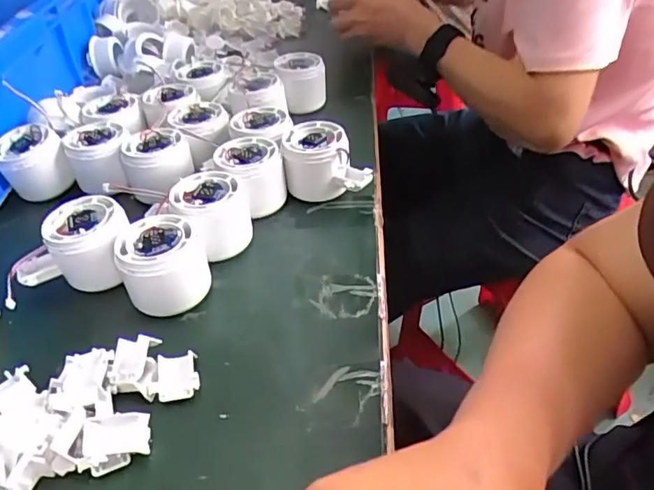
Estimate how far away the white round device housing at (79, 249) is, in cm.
41.0
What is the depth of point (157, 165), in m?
0.475
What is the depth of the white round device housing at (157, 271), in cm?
38.9
